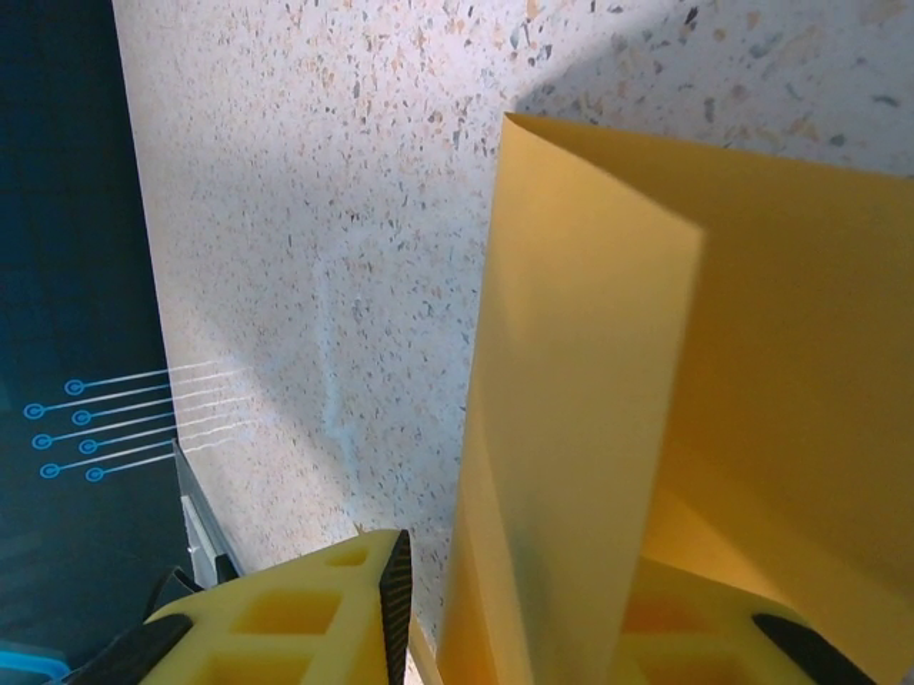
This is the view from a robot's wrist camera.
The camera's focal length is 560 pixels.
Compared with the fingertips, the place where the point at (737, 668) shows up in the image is lower.
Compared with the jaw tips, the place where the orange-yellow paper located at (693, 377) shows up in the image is higher.
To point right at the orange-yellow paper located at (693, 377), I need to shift 4 cm right and 3 cm up.
